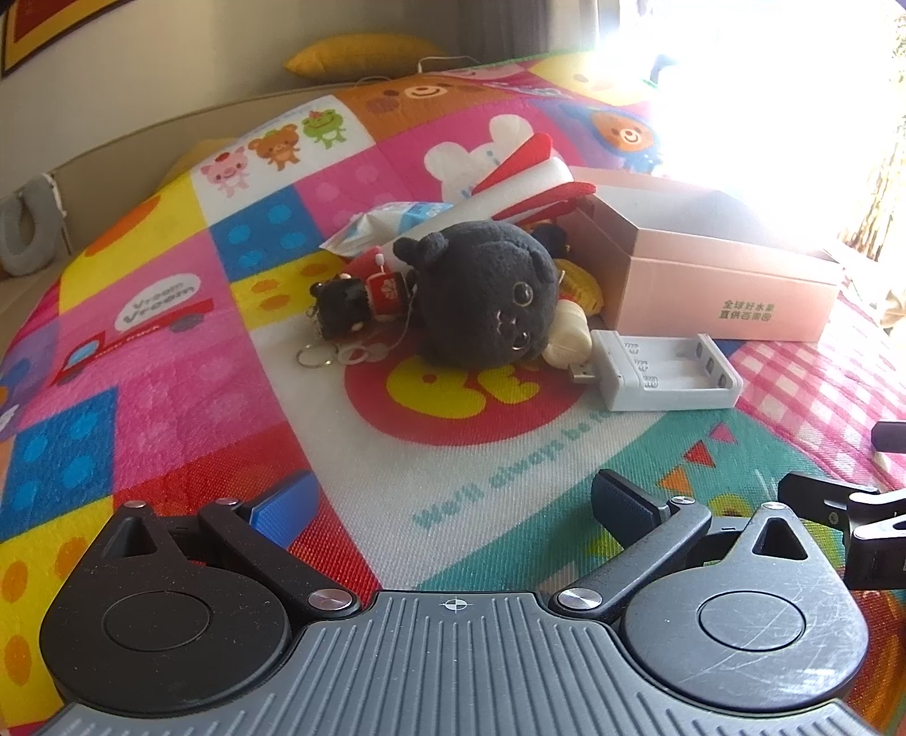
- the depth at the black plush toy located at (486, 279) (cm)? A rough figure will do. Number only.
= 17
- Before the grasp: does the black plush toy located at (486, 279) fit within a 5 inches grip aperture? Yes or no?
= Yes
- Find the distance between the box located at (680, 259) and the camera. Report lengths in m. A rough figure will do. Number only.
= 0.20
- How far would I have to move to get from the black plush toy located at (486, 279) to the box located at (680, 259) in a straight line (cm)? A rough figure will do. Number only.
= 12
